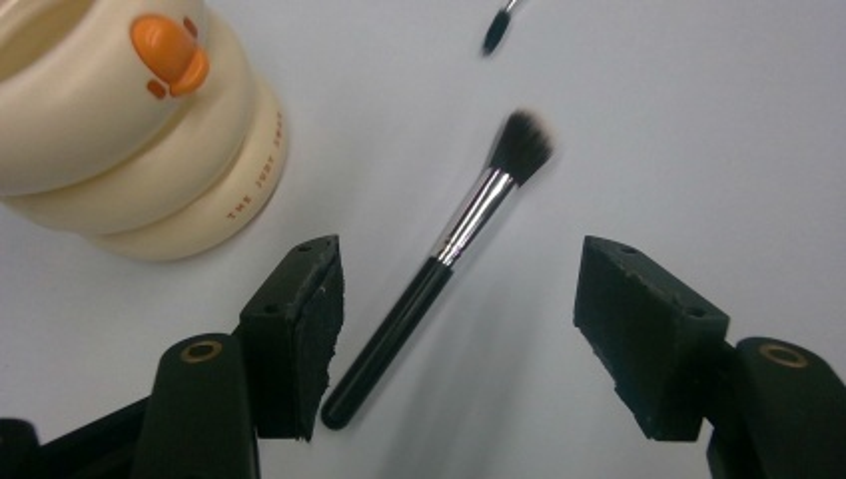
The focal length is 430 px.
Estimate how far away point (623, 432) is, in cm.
15.5
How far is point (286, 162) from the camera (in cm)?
21.0
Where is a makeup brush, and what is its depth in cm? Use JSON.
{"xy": [521, 154], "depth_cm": 18.8}
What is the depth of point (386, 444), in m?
0.163
